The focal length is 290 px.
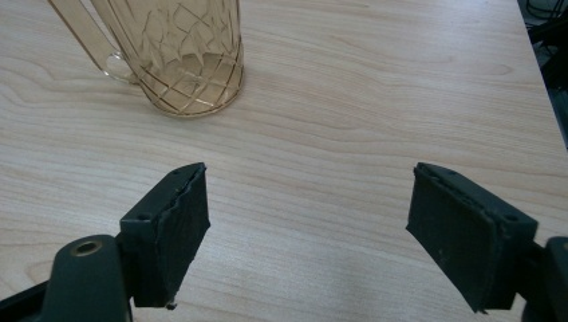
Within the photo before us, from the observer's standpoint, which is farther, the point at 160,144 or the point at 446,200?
the point at 160,144

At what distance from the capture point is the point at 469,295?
7.1 centimetres

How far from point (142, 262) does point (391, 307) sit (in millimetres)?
111

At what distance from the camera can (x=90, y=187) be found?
16.3cm

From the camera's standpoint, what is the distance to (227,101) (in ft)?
0.641

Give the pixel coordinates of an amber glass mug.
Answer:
[181,54]

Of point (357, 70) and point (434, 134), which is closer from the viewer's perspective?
point (434, 134)

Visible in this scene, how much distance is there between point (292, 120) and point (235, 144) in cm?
4.1

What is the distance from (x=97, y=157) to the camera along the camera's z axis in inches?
6.87

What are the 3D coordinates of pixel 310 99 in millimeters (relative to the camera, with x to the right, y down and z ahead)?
(18, -42, 202)

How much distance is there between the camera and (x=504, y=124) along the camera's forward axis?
0.190 m

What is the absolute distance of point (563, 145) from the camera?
0.589 feet

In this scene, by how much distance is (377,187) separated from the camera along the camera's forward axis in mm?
163

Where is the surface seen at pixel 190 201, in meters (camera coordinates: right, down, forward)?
(-0.026, 0.012, 0.082)

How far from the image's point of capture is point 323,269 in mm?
139

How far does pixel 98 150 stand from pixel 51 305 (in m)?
0.153

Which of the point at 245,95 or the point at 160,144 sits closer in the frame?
the point at 160,144

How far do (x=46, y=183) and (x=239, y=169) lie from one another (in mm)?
110
